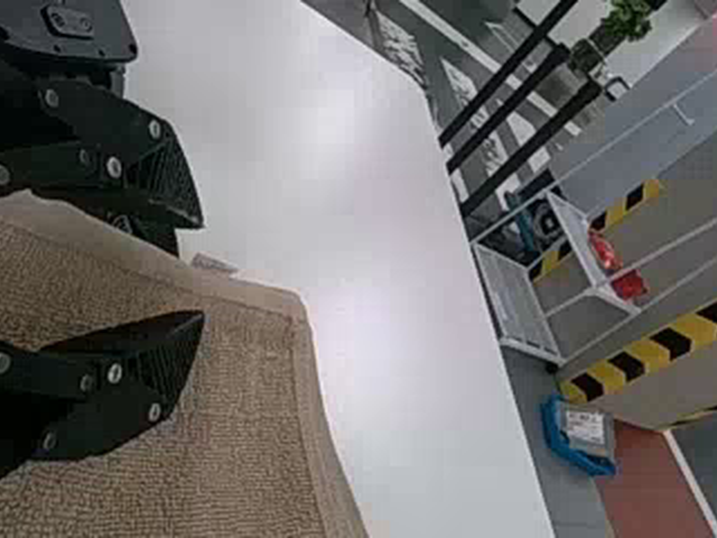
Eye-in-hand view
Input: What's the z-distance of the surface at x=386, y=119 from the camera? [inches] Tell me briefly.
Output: Estimated at 24.1 inches.
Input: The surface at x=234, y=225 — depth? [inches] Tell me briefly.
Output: 14.2 inches, roughly.
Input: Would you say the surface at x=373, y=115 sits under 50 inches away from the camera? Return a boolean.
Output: true
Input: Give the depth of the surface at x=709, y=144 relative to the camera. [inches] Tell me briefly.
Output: 75.3 inches.
